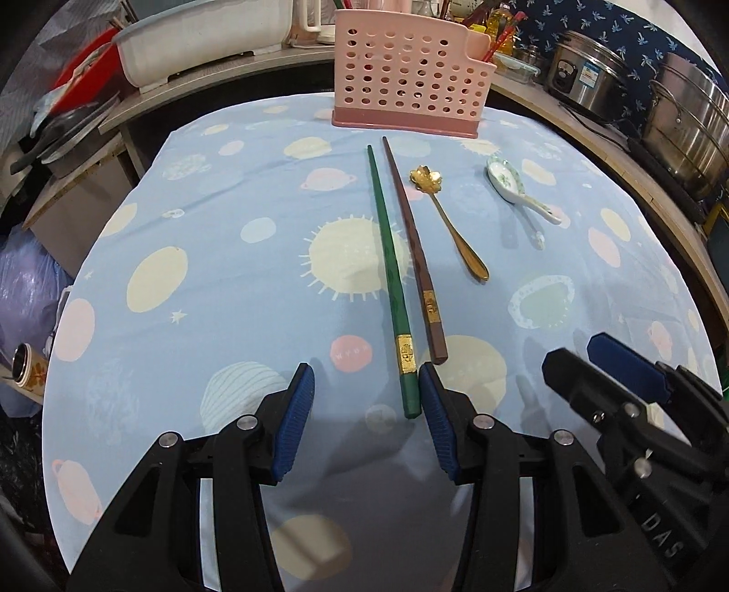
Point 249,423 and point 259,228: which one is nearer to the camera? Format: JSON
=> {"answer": "point 249,423"}
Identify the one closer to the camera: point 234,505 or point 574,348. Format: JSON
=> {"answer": "point 234,505"}
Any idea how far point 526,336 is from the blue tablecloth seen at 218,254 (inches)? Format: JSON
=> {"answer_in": 8}
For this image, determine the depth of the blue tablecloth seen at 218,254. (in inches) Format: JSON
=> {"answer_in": 6}
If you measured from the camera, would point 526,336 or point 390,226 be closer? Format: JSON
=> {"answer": "point 526,336"}
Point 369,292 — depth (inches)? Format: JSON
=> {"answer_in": 6}
